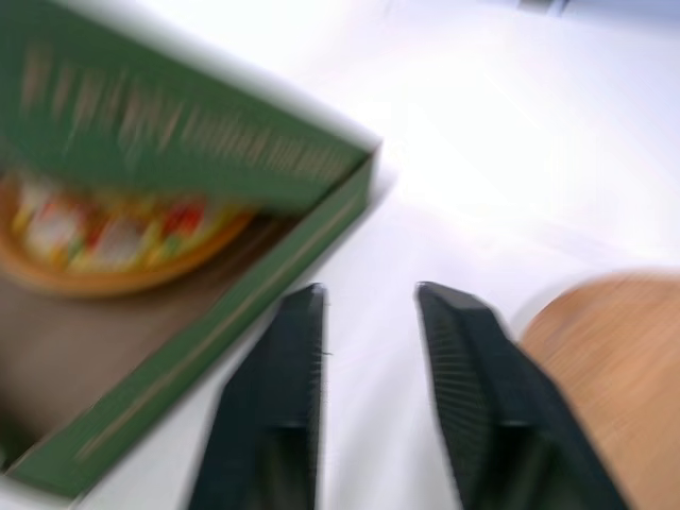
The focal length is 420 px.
camera depth of pixel column 274, row 124:
15.4 centimeters
camera depth of pixel column 582, row 361:
18.2 centimeters
camera depth of pixel column 88, row 463:
16.4 centimeters
camera depth of pixel column 92, row 95:
10.4 centimeters
camera depth of pixel column 184, row 274:
23.3 centimeters
camera depth of pixel column 213, row 218:
23.5 centimeters
pixel column 113, row 424 distance to camera:
16.4 centimeters
straight-line distance pixel column 92, row 95 to pixel column 582, row 361:
20.7 centimeters
